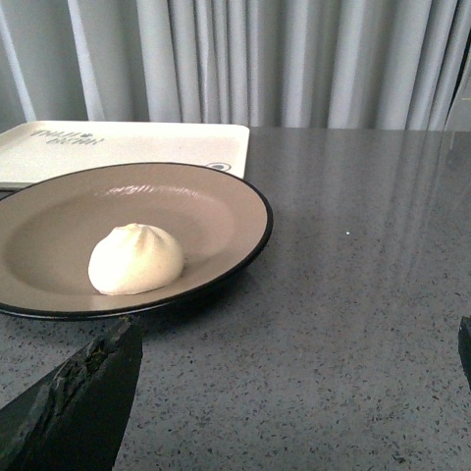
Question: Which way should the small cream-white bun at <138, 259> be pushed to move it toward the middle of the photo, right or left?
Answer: right

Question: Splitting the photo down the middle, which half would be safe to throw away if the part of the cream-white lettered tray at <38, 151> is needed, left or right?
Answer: right

